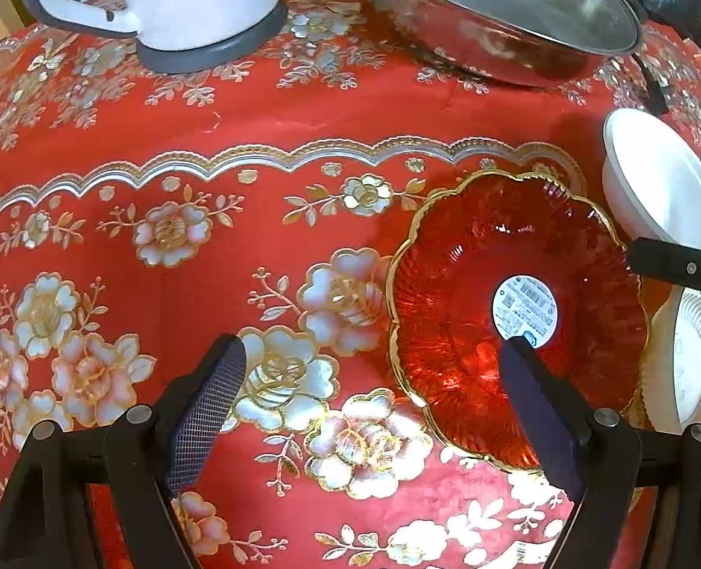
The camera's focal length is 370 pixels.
pixel <99, 144> z distance from camera (centimeters): 21.1
pixel <213, 528> camera depth (centimeters): 15.5
pixel <299, 346> → pixel <157, 268> length (centimeters): 9.2
